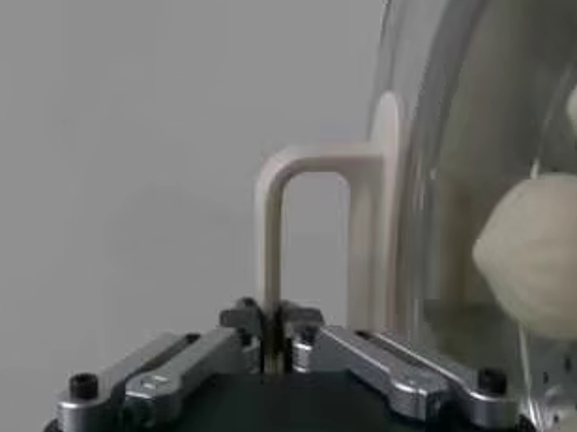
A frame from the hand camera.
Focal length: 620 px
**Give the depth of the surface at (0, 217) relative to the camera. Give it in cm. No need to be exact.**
55 cm

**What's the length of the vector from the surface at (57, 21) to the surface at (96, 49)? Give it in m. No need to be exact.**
0.04 m

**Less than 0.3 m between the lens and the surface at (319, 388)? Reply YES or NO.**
YES

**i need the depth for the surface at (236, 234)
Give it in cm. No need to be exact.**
56 cm

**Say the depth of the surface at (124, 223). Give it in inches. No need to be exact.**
22 in

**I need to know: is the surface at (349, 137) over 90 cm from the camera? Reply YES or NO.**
NO

